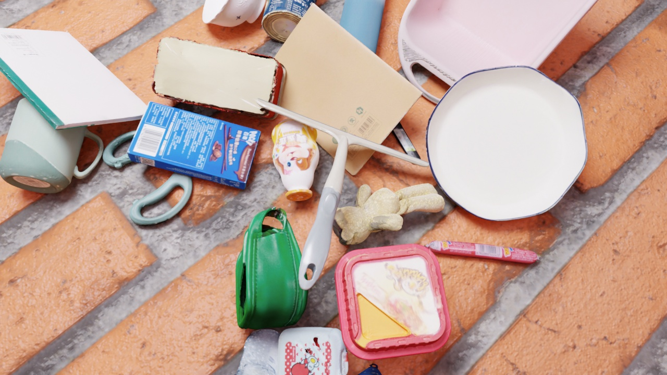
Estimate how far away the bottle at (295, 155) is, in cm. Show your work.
Edges: (295, 120), (297, 201)
Real size ≈ 10.9 cm
Size in pixels = √((297 − 295)² + (201 − 120)²) = 81 px
Focal length ≈ 480 px
Depth = focal length × real size ÷ size in pixels = 480 × 10.9 ÷ 81 = 64.6 cm
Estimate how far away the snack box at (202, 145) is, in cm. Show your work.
Edges: (135, 131), (252, 162)
Real size ≈ 16.5 cm
Size in pixels = √((252 − 135)² + (162 − 131)²) = 121 px
Depth = focal length × real size ÷ size in pixels = 480 × 16.5 ÷ 121 = 65.5 cm
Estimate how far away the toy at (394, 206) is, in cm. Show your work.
Edges: (334, 231), (442, 196)
Real size ≈ 14.9 cm
Size in pixels = √((442 − 334)² + (231 − 196)²) = 114 px
Depth = focal length × real size ÷ size in pixels = 480 × 14.9 ÷ 114 = 62.7 cm
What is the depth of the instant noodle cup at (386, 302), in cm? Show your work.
Edges: (394, 245), (394, 357)
Real size ≈ 12.9 cm
Size in pixels = 357 − 245 = 112 px
Depth = focal length × real size ÷ size in pixels = 480 × 12.9 ÷ 112 = 55.3 cm
